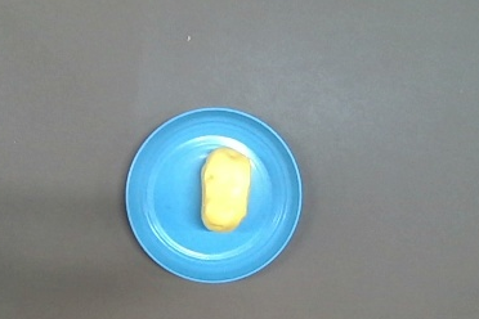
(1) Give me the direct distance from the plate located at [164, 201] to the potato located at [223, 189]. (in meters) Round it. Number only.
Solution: 0.08
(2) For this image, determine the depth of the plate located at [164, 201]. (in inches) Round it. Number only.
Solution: 23
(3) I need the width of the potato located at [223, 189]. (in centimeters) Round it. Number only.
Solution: 5
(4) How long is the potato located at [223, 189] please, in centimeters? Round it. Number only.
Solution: 9
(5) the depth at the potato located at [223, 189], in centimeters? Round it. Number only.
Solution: 54
